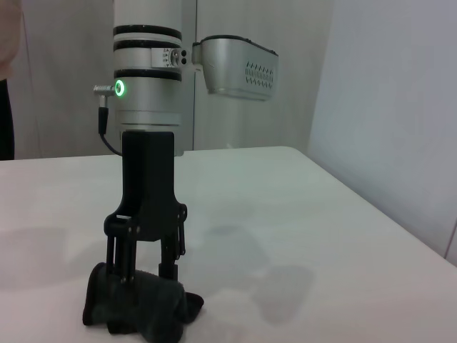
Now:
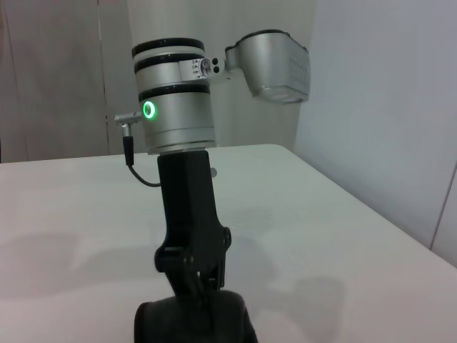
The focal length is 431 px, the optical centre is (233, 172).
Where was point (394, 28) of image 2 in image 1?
[411, 30]
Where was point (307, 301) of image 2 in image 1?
[320, 307]
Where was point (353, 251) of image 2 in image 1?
[367, 257]
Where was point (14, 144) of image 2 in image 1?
[28, 143]
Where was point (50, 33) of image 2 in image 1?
[65, 33]
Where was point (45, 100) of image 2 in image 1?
[59, 99]
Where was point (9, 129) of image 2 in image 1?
[23, 128]
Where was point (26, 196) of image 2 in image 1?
[40, 195]
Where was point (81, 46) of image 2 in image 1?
[95, 46]
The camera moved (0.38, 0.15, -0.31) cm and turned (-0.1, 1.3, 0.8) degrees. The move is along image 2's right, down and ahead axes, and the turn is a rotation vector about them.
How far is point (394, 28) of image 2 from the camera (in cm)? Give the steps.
Match in image 1: (411, 30)
Lens distortion: small
With the camera's turn undone = (411, 30) rotated by (0.1, -1.3, -0.8) degrees = (398, 28)
Disparity in x = 398 - 394 = 4 px, too small to triangulate
Depth ≈ 63.9 cm
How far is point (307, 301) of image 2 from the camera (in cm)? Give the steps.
Match in image 1: (320, 307)
Lens distortion: small
With the camera's turn undone = (320, 307) rotated by (0.1, -1.3, -0.8) degrees = (312, 304)
Disparity in x = 312 - 307 = 5 px, too small to triangulate
Depth ≈ 45.3 cm
